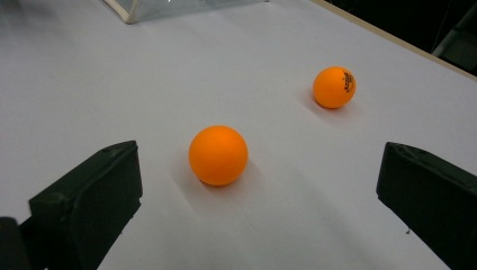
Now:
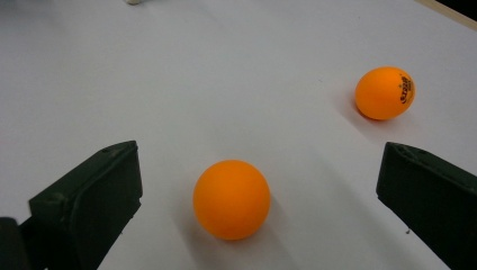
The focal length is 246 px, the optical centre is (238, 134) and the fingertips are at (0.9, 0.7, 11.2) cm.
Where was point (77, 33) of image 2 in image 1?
[81, 44]
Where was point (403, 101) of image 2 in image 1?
[346, 90]
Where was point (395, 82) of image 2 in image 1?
[340, 77]
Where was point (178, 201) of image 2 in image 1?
[175, 165]
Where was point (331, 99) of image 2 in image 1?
[295, 95]
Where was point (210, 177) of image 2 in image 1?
[201, 139]
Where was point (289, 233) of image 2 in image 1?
[264, 186]
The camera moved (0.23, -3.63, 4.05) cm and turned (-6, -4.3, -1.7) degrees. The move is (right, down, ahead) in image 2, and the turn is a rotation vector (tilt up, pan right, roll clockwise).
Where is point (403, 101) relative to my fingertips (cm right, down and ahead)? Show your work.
Match in image 1: (346, 90)
Lens distortion: small
With the camera's turn undone = (346, 90) rotated by (6, 4.3, 1.7) degrees = (374, 64)
Shift in y = 64 − 101 = -37 px
Pixels from centre = 64 − 134 = -70 px
Depth = (focal length × move down − pixels from centre × move ahead) ÷ shift = (246 × (-3.63) − (-70) × 4.05) ÷ (-37) = (-892.98 − (-283.5)) ÷ (-37) = -609.48 ÷ (-37) = 16.5 cm
Right of the camera = (x − centre x) × depth ÷ focal length = (403 − 238) × 16.5 ÷ 246 = 11.1 cm
Down from the camera = (y − centre y) × depth ÷ focal length = (101 − 134) × 16.5 ÷ 246 = -2.2 cm
From the fingertips = (right, down, depth) − fingertips = (11.1, -2.2, 16.5) − (0.9, 0.7, 11.2) = (10.2, -2.9, 5.3) cm
Would the fingertips close on that exact spot? no
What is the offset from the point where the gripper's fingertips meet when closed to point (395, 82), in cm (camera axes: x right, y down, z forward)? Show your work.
Match in image 1: (340, 77)
Lens distortion: small
With the camera's turn undone = (340, 77) rotated by (6, 4.3, 1.7) degrees = (368, 50)
Shift in y = 50 − 82 = -32 px
Pixels from centre = 50 − 134 = -84 px
Depth = (focal length × move down − pixels from centre × move ahead) ÷ shift = (246 × (-3.63) − (-84) × 4.05) ÷ (-32) = (-892.98 − (-340.2)) ÷ (-32) = -552.78 ÷ (-32) = 17.3 cm
Right of the camera ≈ 11.2 cm
Down from the camera ≈ -3.7 cm
From the fingertips = (right, down, depth) − fingertips = (11.2, -3.7, 17.3) − (0.9, 0.7, 11.2) = (10.3, -4.4, 6.1) cm
Would the fingertips close on that exact spot? no
